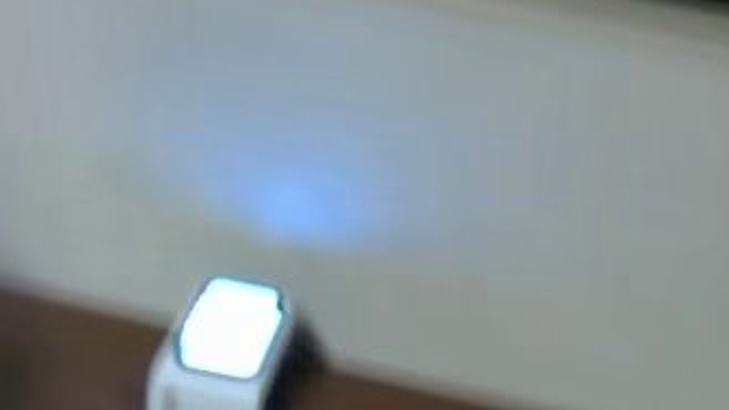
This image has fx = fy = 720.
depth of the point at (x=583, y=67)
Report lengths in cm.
53.6 cm

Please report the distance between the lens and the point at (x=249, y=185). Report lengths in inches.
26.1 in

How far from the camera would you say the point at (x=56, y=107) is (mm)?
697 mm

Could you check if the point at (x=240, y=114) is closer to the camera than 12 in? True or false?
false

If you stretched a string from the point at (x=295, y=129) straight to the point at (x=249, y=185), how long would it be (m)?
0.072 m

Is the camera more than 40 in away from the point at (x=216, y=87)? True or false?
false

